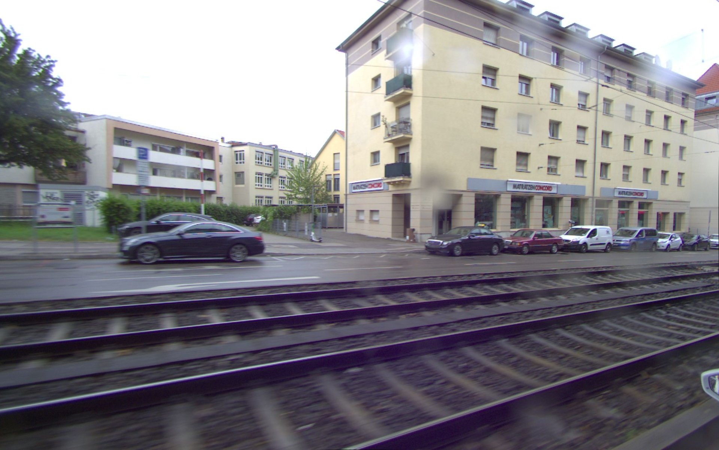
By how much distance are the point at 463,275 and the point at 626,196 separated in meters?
33.9

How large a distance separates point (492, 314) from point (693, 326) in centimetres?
372

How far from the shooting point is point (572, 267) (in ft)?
43.4

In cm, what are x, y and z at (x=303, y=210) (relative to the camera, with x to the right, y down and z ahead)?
(-533, -146, 3377)

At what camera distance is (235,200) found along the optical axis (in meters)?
53.5

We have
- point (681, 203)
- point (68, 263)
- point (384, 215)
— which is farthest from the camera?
point (681, 203)

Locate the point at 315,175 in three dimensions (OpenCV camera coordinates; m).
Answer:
(-6.62, -7.15, 52.56)

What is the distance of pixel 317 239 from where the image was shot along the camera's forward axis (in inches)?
858

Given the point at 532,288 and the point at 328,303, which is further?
the point at 532,288

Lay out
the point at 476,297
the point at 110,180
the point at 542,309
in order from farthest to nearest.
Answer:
the point at 110,180
the point at 476,297
the point at 542,309

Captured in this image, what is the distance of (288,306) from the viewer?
7103 mm

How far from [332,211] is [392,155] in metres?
16.3

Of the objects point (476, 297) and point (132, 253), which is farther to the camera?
point (132, 253)

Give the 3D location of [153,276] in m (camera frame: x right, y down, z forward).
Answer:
(-6.53, 1.47, 11.53)

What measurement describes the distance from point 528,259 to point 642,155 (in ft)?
97.3

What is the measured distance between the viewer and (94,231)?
21294mm

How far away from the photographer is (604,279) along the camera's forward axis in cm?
1215

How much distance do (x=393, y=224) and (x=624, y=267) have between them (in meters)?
14.7

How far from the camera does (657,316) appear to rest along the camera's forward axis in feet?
24.0

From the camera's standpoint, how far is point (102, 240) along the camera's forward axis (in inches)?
694

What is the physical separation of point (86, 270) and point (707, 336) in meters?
16.1

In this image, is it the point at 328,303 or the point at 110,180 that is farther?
the point at 110,180

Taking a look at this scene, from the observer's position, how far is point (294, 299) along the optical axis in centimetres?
779
